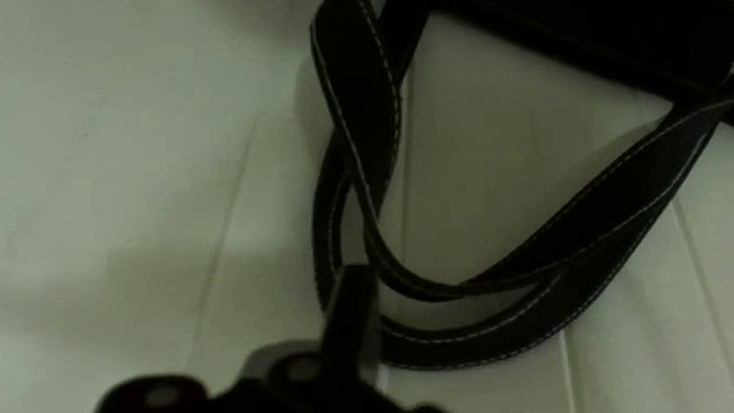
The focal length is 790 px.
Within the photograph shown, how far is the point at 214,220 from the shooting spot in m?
0.395

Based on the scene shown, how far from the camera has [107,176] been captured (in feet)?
1.330

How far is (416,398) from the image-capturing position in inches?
13.14

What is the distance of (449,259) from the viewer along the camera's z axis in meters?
0.399

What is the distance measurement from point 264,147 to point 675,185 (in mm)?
223

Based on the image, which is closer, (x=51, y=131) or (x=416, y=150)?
(x=51, y=131)

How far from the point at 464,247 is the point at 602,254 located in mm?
73

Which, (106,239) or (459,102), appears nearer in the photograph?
(106,239)

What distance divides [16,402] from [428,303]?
0.558 ft

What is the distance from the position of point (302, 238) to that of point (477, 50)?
234 millimetres

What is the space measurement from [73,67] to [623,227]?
0.317 m

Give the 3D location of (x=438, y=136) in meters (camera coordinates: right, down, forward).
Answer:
(0.044, -0.042, 0.474)

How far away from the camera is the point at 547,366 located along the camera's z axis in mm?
357

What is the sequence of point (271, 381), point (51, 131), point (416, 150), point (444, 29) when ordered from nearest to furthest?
point (271, 381) → point (51, 131) → point (416, 150) → point (444, 29)

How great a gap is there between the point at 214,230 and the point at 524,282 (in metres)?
0.153

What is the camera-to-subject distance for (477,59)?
0.547 meters

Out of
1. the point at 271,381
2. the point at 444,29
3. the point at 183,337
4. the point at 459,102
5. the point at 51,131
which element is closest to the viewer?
the point at 271,381

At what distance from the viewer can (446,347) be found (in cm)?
33.6

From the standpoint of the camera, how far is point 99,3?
51.8 centimetres

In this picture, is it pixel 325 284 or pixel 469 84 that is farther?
pixel 469 84

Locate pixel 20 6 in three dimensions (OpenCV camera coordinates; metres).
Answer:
(-0.208, -0.121, 0.498)

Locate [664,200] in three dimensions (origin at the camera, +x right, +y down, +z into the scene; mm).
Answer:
(154, -3, 394)

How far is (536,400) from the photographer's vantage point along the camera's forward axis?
0.342 m
